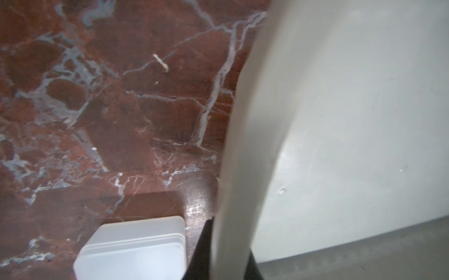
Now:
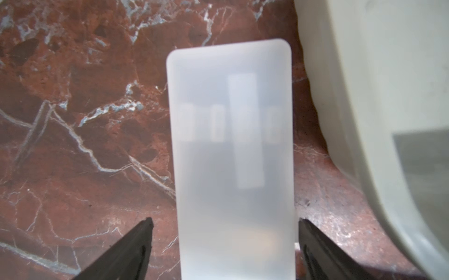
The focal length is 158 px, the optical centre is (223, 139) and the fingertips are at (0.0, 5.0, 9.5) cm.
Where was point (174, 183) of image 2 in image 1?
out of view
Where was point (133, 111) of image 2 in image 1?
[43, 260]
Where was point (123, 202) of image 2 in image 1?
out of view
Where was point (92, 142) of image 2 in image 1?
out of view
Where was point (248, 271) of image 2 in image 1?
out of view
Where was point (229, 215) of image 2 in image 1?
out of view
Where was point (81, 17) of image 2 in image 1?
out of view
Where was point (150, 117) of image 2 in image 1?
[64, 263]
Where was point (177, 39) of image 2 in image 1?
[86, 200]
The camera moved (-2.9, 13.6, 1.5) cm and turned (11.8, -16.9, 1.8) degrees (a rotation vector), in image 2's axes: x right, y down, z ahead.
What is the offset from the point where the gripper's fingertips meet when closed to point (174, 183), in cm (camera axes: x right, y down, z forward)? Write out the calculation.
In image 1: out of view, so can't triangulate
Estimated depth: about 11.8 cm
Right of the camera: about -3.7 cm
Down from the camera: about 3.1 cm
From the fingertips = (right, down, depth) - fingertips = (-3.7, 3.1, 11.8) - (0.0, 5.0, 9.5) = (-3.7, -1.9, 2.3) cm
Is that point where the fingertips would close? no
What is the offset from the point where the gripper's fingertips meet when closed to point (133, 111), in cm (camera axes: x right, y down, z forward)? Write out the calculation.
In image 1: (43, 260)
Lens distortion: small
With the camera's turn undone = (43, 260) rotated by (-11.8, 16.9, -1.8) degrees = (109, 284)
Shift in y = 284 - 111 = 173 px
Pixels from centre = 284 - 139 = 145 px
Depth = (focal length * move down - pixels from centre * move ahead) / shift = (158 * 13.6 - 145 * 1.5) / 173 = (2148.8 - 217.5) / 173 = 1931.3 / 173 = 11.2 cm
Right of the camera = (x - centre x) * depth / focal length = (133 - 223) * 11.2 / 158 = -6.4 cm
Down from the camera = (y - centre y) * depth / focal length = (111 - 139) * 11.2 / 158 = -2.0 cm
From the fingertips = (right, down, depth) - fingertips = (-6.4, -2.0, 11.2) - (0.0, 5.0, 9.5) = (-6.4, -7.0, 1.7) cm
Is that point where the fingertips would close? no
